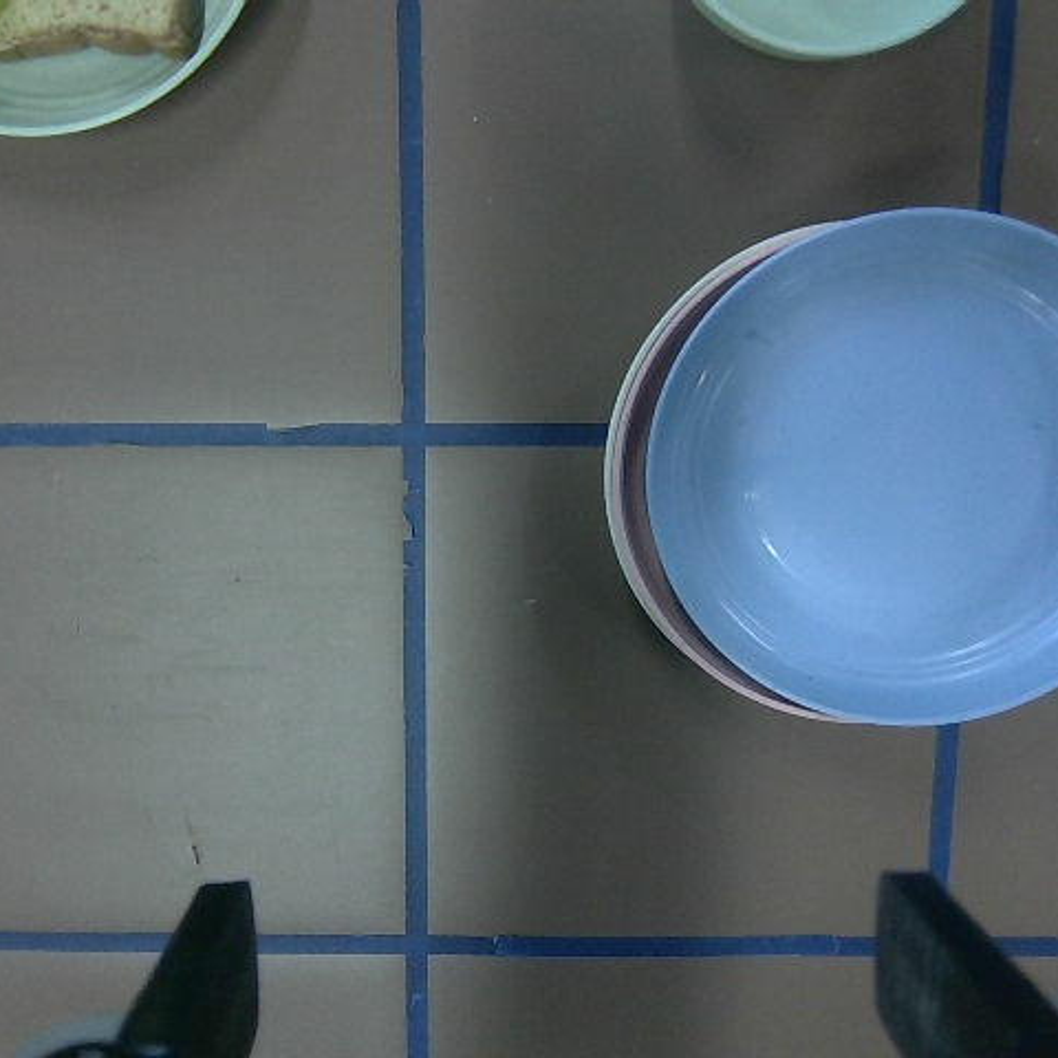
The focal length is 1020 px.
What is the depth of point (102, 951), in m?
0.49
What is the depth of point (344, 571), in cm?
45.9
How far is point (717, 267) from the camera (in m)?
0.41
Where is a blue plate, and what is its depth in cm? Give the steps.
Position in the image: (911, 463)
Edges: (912, 210), (912, 724)
Size in the image = 724 - 210 = 514 px
Real size ≈ 20.5 cm
Depth = focal length × real size / size in the image = 1020 × 20.5 / 514 = 40.7 cm
